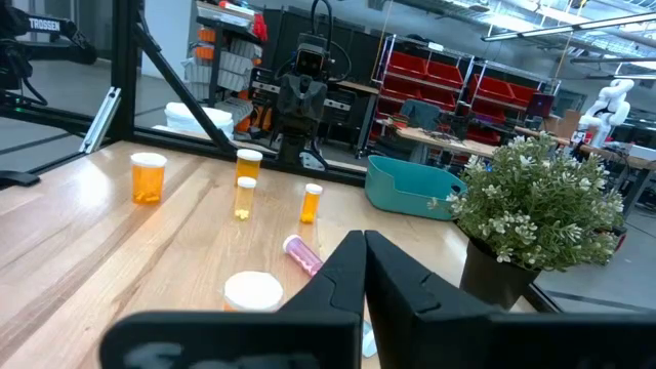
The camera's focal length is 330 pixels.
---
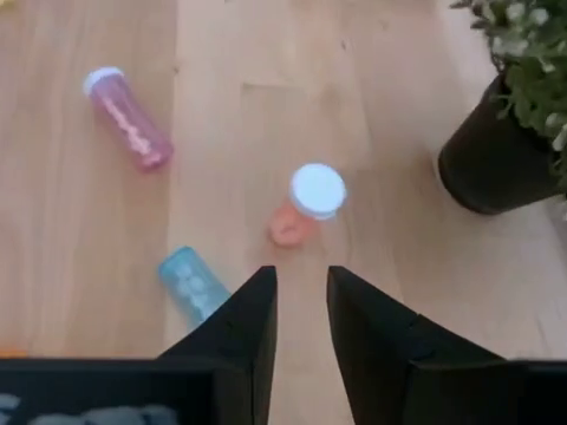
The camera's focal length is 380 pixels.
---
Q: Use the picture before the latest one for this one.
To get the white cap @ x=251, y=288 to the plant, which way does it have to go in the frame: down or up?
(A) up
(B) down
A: A
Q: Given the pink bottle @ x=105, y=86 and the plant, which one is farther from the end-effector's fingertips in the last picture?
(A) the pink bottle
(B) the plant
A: A
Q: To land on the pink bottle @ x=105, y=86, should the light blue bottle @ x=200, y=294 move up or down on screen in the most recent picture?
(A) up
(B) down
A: A
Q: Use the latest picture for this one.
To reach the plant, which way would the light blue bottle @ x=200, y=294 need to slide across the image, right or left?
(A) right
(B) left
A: A
